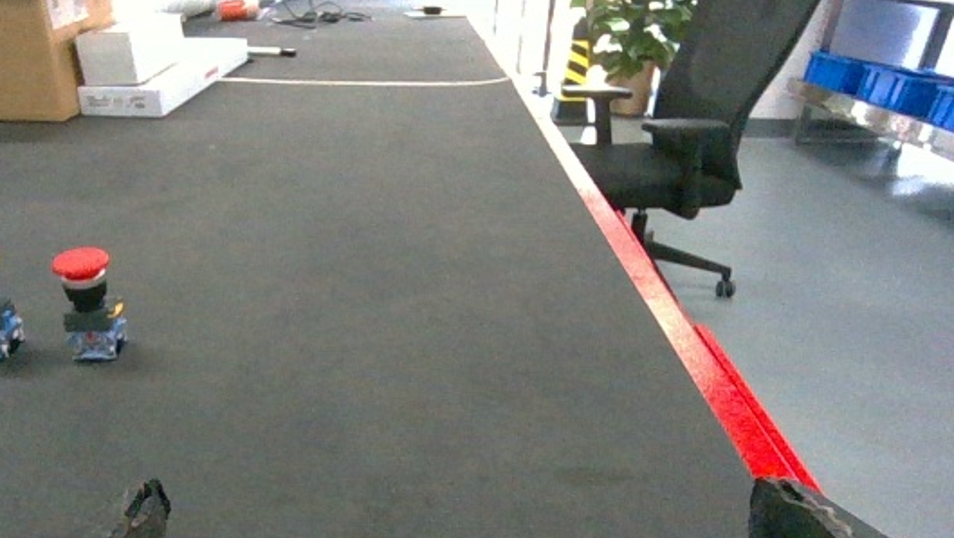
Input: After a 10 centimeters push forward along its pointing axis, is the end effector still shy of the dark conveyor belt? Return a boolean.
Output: True
